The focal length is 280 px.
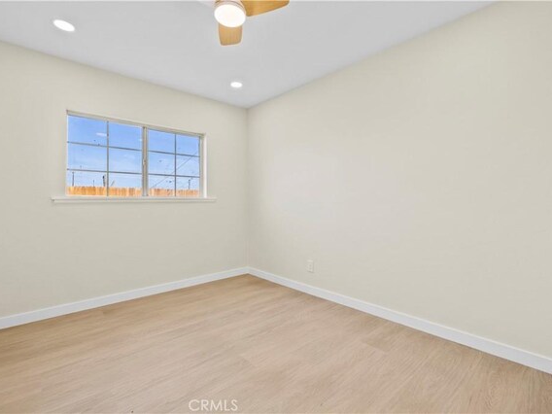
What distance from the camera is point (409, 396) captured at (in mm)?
1579

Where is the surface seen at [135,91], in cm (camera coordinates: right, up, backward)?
(-159, 130, -310)

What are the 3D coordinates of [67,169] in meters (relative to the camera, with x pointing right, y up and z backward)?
(-2.10, 0.38, -2.77)

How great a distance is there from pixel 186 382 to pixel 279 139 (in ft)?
9.35

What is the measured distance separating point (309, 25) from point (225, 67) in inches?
40.2

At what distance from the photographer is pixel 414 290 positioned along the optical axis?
2.41m

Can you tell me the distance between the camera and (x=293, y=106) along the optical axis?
3451 mm

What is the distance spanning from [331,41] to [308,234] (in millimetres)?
1991

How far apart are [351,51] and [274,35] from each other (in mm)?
761

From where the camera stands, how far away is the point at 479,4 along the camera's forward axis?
1.99 m

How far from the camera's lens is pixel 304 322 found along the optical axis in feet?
8.34

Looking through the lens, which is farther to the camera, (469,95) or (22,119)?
(22,119)

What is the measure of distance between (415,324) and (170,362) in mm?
2000

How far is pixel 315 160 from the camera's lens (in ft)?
10.5

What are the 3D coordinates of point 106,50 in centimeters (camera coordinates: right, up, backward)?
(-154, 143, -250)

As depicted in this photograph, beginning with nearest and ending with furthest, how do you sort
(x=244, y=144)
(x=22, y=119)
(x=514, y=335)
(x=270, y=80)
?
(x=514, y=335) < (x=22, y=119) < (x=270, y=80) < (x=244, y=144)

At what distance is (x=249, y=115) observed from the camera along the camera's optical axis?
13.5 feet

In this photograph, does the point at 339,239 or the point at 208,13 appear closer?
the point at 208,13

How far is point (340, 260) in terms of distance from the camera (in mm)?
2970

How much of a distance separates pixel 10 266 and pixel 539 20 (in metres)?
4.44

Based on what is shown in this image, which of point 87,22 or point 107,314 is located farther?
point 107,314

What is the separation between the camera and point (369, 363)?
74.5 inches

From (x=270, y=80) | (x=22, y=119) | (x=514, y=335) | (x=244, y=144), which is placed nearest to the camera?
(x=514, y=335)
